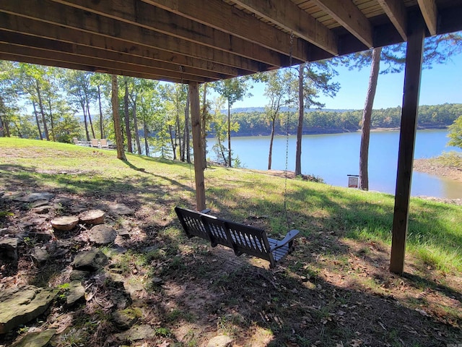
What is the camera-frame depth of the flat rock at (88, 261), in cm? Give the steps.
Edges: (72, 266), (107, 257)
Actual size parallel to the image plane ≈ 39.4 cm
Apparent size = √((107 − 72)² + (266 − 257)²) = 36 px
Focal length ≈ 240 px
Distance from the camera = focal length × actual size / apparent size = 240 × 39.4 / 36 = 262.7 cm
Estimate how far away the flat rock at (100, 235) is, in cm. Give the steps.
Edges: (87, 234), (116, 234)
Actual size parallel to the image plane ≈ 39.2 cm
Apparent size = 116 − 87 = 29 px
Distance from the camera = focal length × actual size / apparent size = 240 × 39.2 / 29 = 324.4 cm
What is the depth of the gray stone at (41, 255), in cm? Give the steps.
Edges: (30, 255), (49, 255)
Actual size parallel to the image plane ≈ 20.5 cm
Apparent size = 49 − 30 = 19 px
Distance from the camera = focal length × actual size / apparent size = 240 × 20.5 / 19 = 258.9 cm
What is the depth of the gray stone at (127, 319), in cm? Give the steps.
Edges: (111, 316), (139, 316)
Actual size parallel to the image plane ≈ 22.7 cm
Apparent size = 139 − 111 = 28 px
Distance from the camera = focal length × actual size / apparent size = 240 × 22.7 / 28 = 194.6 cm
